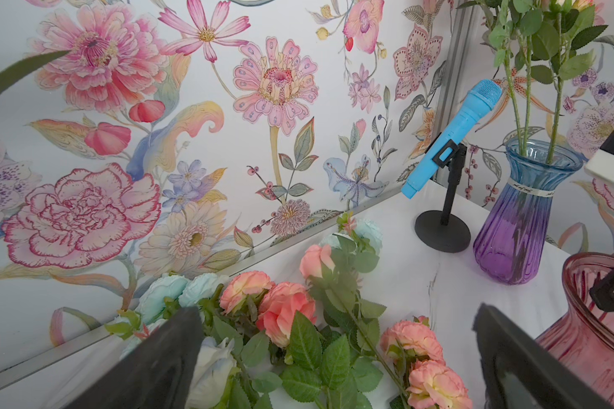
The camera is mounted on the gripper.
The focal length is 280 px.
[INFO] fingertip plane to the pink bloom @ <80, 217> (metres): 0.226
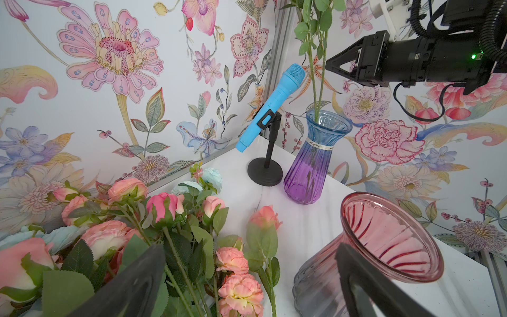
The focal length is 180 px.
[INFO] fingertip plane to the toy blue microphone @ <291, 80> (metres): 0.360
